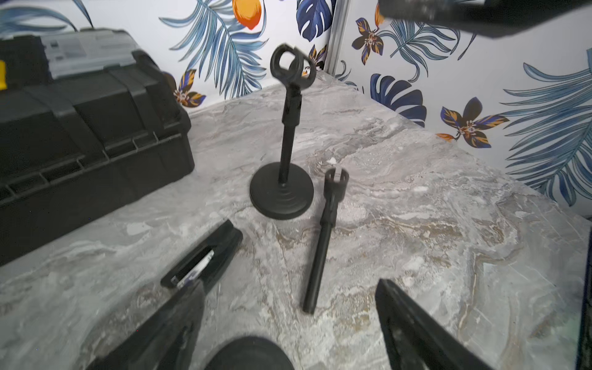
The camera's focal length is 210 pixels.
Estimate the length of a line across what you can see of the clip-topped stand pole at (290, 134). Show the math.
True span ~ 22.2 cm
Edges: (277, 219), (304, 54)
Span in the image = sqrt((304 - 277)**2 + (219 - 54)**2) = 167 px
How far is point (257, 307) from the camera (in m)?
0.260
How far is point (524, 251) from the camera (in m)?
0.341
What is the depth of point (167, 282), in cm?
24.4
